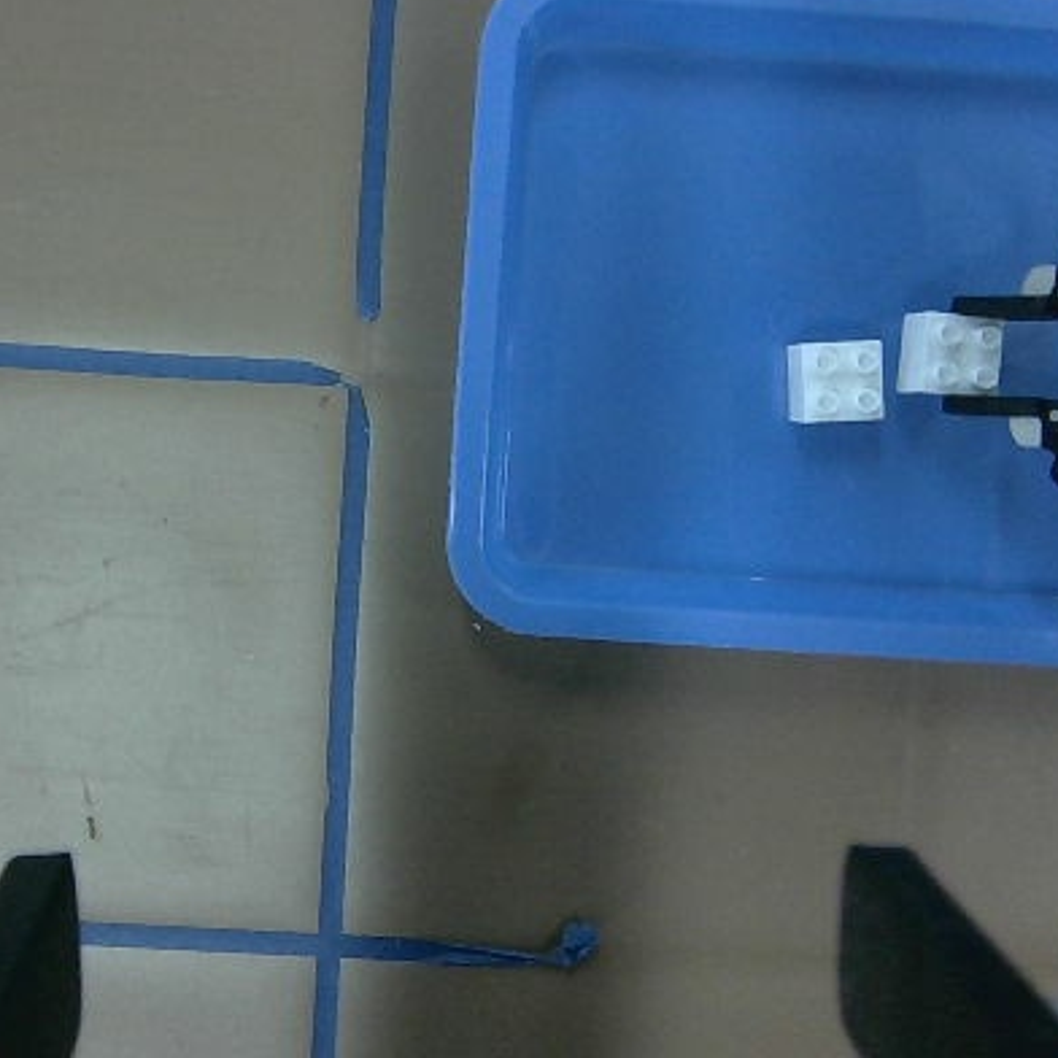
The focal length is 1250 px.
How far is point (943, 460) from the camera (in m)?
0.519
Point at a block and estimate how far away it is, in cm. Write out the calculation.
Location: (832, 376)
Opposite edges: (789, 381), (881, 381)
Size in pixels = 881 - 789 = 92 px
True size: about 3.6 cm
Distance = focal length * true size / size in pixels = 1250 * 3.6 / 92 = 48.9 cm
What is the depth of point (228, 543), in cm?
52.4
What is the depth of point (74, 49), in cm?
52.1
